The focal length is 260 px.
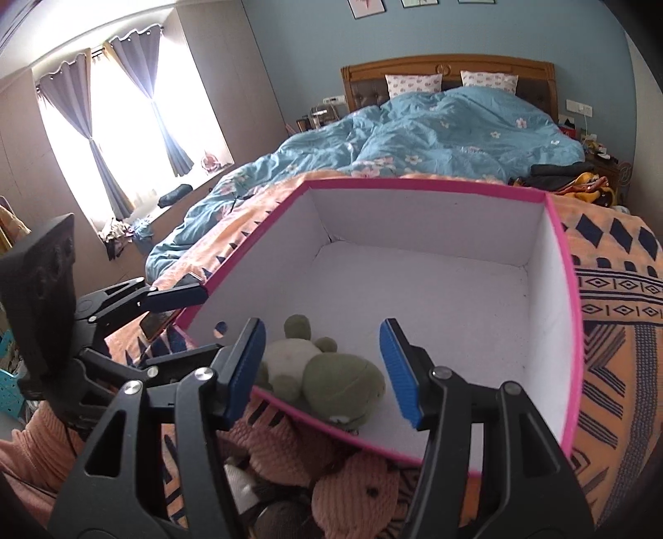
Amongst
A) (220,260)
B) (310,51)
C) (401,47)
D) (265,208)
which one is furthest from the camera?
(310,51)

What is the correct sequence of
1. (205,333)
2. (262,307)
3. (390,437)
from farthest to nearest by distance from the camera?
(262,307), (205,333), (390,437)

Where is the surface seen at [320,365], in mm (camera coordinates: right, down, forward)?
(-1, 77, 177)

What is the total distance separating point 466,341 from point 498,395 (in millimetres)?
173

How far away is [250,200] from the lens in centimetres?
64.0

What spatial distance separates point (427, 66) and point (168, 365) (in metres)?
2.145

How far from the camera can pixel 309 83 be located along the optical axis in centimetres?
210.8

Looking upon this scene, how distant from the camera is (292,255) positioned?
32.2 cm

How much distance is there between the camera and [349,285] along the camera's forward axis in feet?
1.011

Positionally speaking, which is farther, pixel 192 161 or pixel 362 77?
pixel 192 161

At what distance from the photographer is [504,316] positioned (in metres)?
0.205

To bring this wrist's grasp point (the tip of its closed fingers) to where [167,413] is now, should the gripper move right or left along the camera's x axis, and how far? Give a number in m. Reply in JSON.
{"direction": "left", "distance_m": 0.050}

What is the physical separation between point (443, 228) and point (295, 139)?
1303 millimetres

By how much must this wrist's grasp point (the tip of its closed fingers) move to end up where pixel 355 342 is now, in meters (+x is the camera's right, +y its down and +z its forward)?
(0.034, 0.047, 0.119)

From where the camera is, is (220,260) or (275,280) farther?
(220,260)

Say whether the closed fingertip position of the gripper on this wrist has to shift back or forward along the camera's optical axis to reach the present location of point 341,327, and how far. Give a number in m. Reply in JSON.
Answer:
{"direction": "forward", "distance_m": 0.139}

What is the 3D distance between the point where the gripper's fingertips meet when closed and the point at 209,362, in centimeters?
7.1

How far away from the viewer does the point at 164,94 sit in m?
1.659

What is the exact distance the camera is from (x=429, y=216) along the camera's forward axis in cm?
26.3

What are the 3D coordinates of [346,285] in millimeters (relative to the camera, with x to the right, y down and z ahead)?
(31, 31, 310)

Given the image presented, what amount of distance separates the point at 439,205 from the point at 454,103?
1.358 m

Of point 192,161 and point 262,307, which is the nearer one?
point 262,307

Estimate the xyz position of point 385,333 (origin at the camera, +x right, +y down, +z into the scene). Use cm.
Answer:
(2.8, 3.2, 10.7)

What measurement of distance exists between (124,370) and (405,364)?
0.477 feet

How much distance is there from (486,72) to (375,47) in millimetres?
941

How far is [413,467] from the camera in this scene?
142 millimetres

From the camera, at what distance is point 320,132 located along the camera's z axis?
4.737 feet
